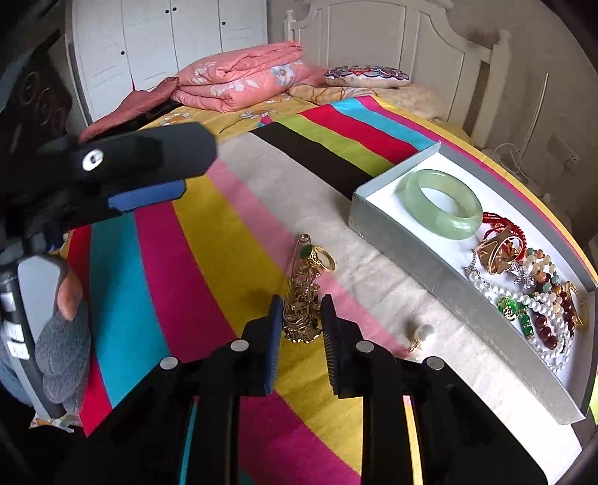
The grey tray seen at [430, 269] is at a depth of 4.8 inches.
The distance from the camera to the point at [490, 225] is 6.6 inches.
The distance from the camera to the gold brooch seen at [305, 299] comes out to 5.1 inches.
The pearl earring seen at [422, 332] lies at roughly 4.3 inches from the camera.
